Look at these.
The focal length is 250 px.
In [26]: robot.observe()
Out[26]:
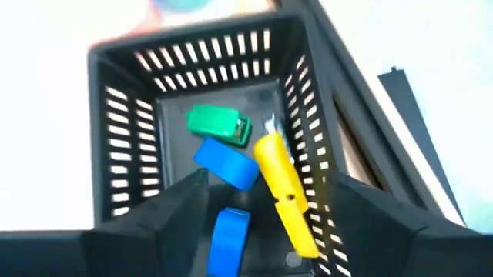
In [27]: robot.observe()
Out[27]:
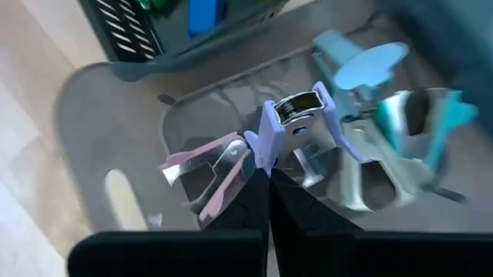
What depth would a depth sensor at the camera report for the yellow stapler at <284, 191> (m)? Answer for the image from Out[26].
about 0.144m

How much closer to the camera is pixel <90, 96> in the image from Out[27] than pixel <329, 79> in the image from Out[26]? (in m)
0.049m

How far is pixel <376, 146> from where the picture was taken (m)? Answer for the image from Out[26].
about 0.141m

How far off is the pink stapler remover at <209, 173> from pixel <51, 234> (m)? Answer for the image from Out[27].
about 0.131m

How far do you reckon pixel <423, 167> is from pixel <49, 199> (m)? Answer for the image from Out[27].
about 0.249m

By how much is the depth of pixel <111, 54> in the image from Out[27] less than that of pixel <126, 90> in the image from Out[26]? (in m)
0.026m

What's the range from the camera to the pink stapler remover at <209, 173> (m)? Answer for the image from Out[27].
about 0.157m

